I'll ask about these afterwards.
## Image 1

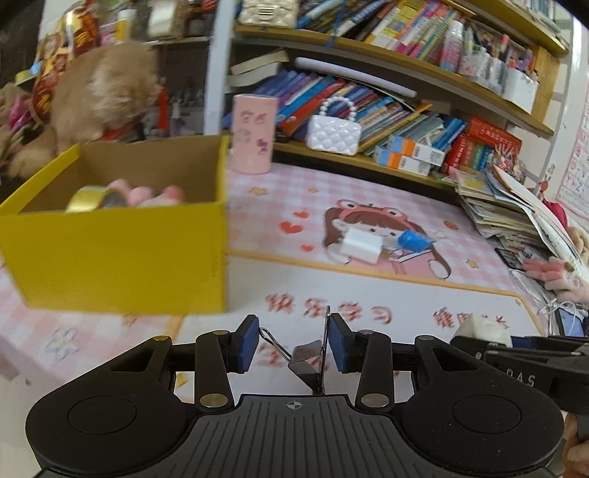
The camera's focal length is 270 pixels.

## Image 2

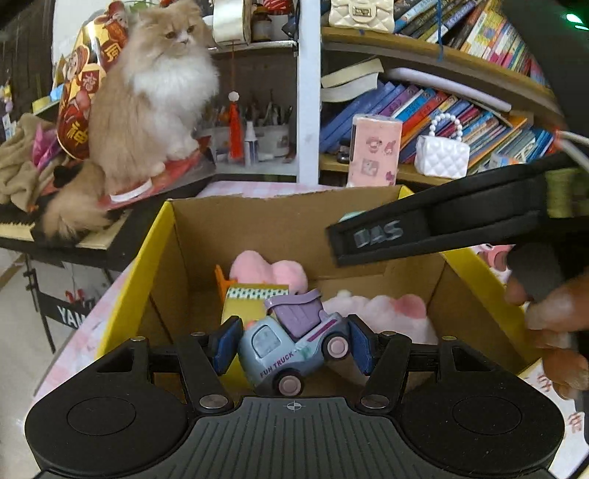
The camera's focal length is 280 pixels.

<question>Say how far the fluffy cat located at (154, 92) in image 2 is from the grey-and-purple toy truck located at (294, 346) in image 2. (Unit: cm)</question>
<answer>48.3 centimeters</answer>
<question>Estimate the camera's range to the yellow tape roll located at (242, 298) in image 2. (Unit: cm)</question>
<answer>17.9 centimeters</answer>
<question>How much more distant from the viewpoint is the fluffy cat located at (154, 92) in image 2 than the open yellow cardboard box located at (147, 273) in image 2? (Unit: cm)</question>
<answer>22.0 centimeters</answer>
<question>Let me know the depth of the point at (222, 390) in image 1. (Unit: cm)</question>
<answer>6.3 centimeters</answer>
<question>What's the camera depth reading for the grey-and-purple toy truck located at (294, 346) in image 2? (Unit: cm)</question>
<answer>11.1 centimeters</answer>
